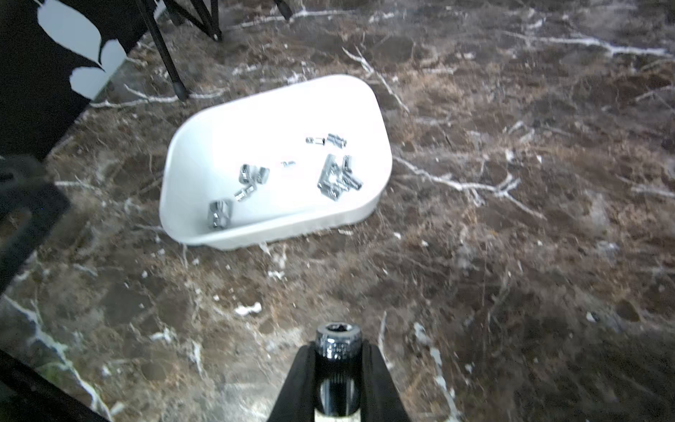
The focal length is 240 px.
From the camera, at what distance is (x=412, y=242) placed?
0.868ft

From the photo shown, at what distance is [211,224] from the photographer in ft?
0.982

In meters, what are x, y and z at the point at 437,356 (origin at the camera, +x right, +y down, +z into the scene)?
(0.092, 0.125, 0.221)

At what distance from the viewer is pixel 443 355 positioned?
0.220 meters

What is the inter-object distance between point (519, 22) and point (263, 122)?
40.8 cm

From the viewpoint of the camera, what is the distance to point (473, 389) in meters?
0.208

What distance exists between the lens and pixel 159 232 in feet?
1.043

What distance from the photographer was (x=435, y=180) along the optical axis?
289 mm

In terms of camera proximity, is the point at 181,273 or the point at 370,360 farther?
the point at 181,273

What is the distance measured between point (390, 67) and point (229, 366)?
0.422m

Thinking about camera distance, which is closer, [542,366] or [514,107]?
[542,366]

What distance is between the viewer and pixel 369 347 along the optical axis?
8.8 centimetres

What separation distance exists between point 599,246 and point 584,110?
162 millimetres

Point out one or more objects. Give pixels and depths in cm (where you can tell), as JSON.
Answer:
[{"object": "storage box", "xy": [277, 230]}, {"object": "socket", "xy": [338, 349], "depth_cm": 8.2}, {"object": "counter", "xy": [516, 256], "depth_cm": 24.4}]

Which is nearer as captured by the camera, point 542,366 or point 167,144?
point 542,366

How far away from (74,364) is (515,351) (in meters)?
0.460

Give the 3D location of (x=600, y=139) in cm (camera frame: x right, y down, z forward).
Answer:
(30.1, -7.7, 28.0)

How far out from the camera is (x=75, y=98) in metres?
0.463
